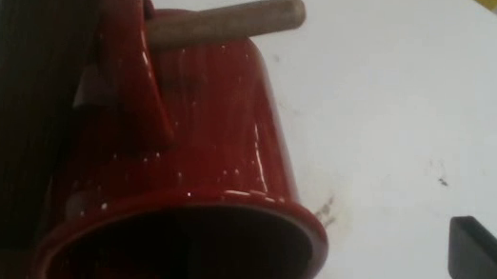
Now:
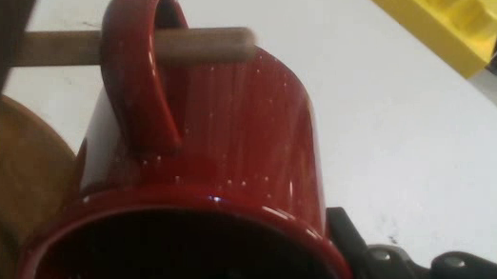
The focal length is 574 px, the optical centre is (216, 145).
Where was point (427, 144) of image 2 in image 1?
[463, 82]
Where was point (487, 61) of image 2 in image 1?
out of view
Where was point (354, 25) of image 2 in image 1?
out of view
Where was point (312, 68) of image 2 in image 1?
[339, 22]
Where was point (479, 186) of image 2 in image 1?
out of view
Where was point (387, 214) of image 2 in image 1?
[433, 158]
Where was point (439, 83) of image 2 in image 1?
[467, 19]
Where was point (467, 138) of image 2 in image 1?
out of view
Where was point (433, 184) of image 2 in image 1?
[475, 121]
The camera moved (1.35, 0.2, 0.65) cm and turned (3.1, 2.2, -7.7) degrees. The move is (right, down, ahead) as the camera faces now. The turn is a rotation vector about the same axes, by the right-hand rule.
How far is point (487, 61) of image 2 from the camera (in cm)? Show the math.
In image 1: out of view, so can't triangulate
Depth by eye ≈ 84.5 cm
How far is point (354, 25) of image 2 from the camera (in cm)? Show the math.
In image 1: out of view, so can't triangulate
Depth by eye ≈ 52.1 cm
